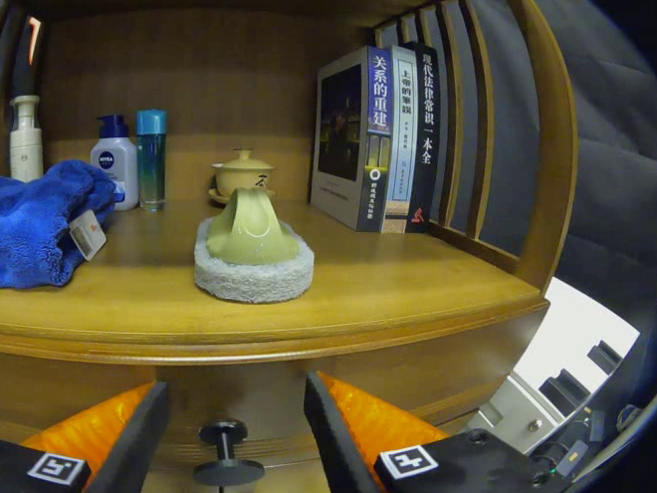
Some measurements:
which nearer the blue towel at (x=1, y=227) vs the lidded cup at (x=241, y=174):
blue towel
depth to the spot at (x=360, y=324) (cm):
17.6
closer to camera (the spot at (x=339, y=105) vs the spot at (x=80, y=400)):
spot at (x=80, y=400)
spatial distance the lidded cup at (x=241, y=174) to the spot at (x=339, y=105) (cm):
16.7
